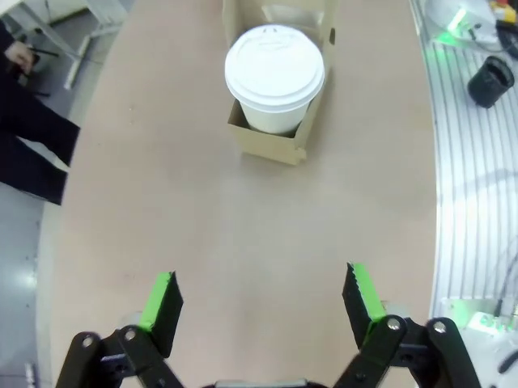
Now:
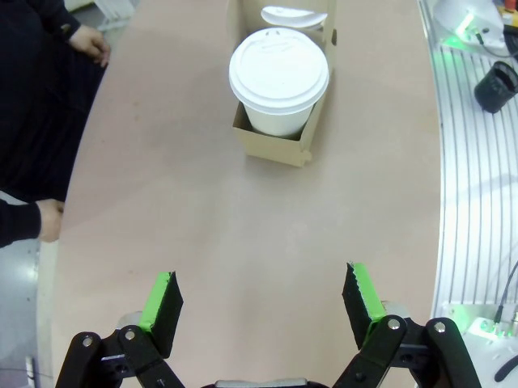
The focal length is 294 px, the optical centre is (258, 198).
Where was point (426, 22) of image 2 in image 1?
[418, 19]
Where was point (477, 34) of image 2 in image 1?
[470, 29]
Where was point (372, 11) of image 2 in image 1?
[364, 10]
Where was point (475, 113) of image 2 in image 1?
[469, 109]
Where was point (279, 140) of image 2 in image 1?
[274, 137]
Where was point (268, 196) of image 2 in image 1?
[265, 195]
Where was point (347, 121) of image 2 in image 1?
[342, 119]
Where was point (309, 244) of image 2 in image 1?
[307, 242]
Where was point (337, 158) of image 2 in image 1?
[333, 156]
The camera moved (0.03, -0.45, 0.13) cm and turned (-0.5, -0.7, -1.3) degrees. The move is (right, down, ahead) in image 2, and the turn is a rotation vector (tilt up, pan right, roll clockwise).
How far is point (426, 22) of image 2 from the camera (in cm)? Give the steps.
Match in image 1: (418, 19)
Lens distortion: too large to triangulate
Estimated depth ≈ 61.1 cm
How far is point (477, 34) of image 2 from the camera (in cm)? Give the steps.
Match in image 1: (470, 29)
Lens distortion: too large to triangulate
Estimated depth ≈ 52.4 cm
